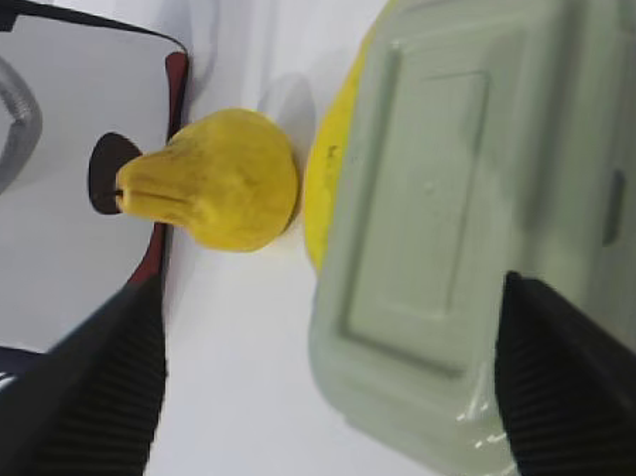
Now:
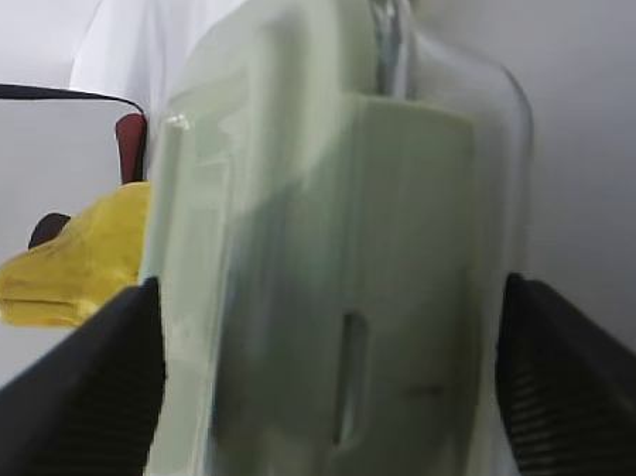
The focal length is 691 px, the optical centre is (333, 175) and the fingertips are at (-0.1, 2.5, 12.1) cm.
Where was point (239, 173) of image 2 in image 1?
[502, 82]
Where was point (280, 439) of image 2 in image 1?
[558, 248]
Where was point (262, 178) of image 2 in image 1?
[542, 85]
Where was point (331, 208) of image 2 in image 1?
[606, 106]
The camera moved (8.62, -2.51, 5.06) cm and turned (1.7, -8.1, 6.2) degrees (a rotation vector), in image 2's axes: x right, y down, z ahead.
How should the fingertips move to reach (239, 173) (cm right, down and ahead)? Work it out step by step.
In image 1: (502, 82)
Lens distortion: small
Without the rotation = (502, 82) rotated by (-1.7, 8.1, -6.2) degrees = (598, 75)
Parallax in x = 598 - 239 = 359 px
Pixels from centre = 598 - 333 = 265 px
Depth = (focal length × move right - pixels from centre × move ahead) / parallax = (691 × 8.62 - 265 × 5.06) / 359 = (5956.42 - 1340.9) / 359 = 4615.52 / 359 = 12.9 cm
Right of the camera = (x - centre x) × depth / focal length = (239 - 333) × 12.9 / 691 = -1.8 cm
Down from the camera = (y - centre y) × depth / focal length = (173 - 175) × 12.9 / 691 = 0.0 cm
From the fingertips = (right, down, depth) - fingertips = (-1.8, 0.0, 12.9) - (-0.1, 2.5, 12.1) = (-1.7, -2.5, 0.8) cm
Would closing now pinch that exact spot? no
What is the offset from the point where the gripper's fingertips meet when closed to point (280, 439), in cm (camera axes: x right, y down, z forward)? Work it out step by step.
In image 1: (558, 248)
Lens distortion: small
Without the rotation = (558, 248) rotated by (-1.7, 8.1, -6.2) degrees = (681, 242)
Parallax in x = 681 - 280 = 401 px
Pixels from centre = 681 - 333 = 348 px
Depth = (focal length × move right - pixels from centre × move ahead) / parallax = (691 × 8.62 - 348 × 5.06) / 401 = (5956.42 - 1760.88) / 401 = 4195.54 / 401 = 10.5 cm
Right of the camera = (x - centre x) × depth / focal length = (280 - 333) × 10.5 / 691 = -0.8 cm
Down from the camera = (y - centre y) × depth / focal length = (439 - 175) × 10.5 / 691 = 4.0 cm
From the fingertips = (right, down, depth) - fingertips = (-0.8, 4.0, 10.5) - (-0.1, 2.5, 12.1) = (-0.7, 1.5, -1.6) cm
Would closing now pinch that exact spot? yes
